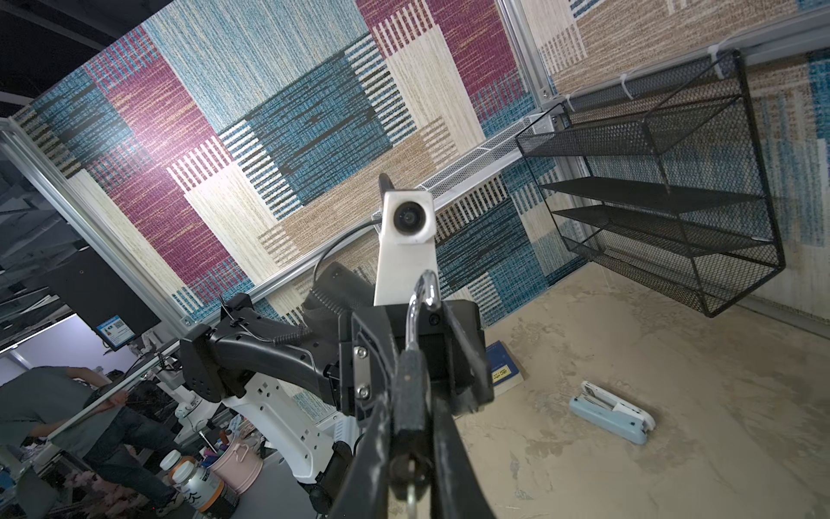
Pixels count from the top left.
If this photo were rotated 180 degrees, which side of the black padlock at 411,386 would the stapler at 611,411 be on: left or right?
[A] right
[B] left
B
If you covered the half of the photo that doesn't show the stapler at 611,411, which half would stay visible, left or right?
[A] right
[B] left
A
